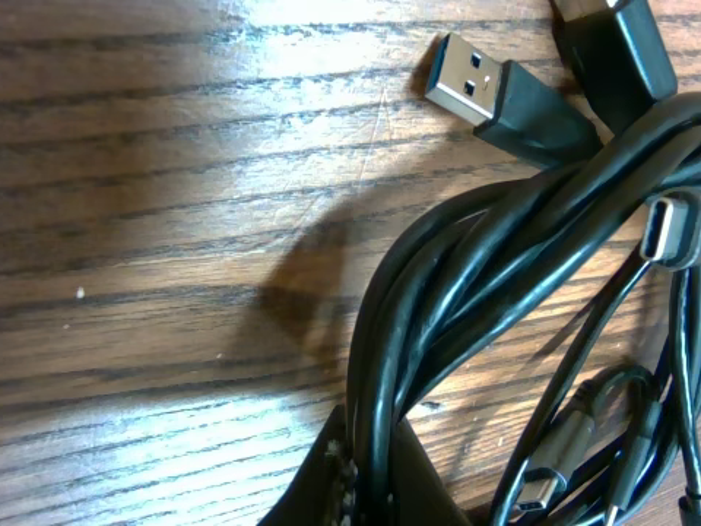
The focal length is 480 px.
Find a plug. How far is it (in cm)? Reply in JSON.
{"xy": [525, 119], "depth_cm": 9.4}
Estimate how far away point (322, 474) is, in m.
0.066
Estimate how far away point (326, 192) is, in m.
0.088
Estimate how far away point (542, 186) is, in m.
0.087
